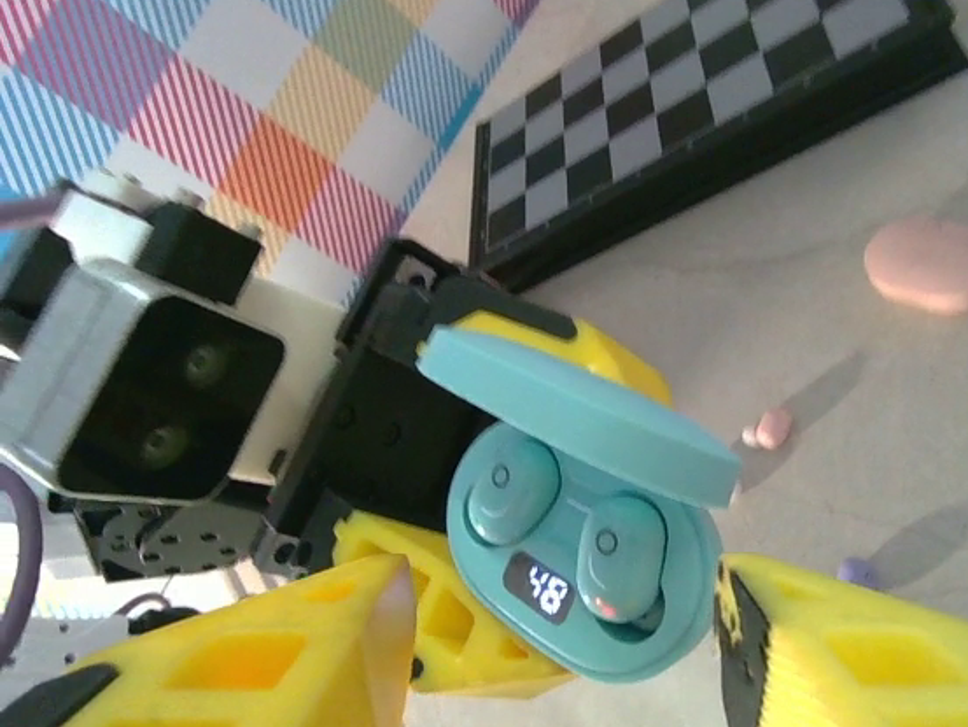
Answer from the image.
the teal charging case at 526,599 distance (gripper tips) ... 1.6 inches
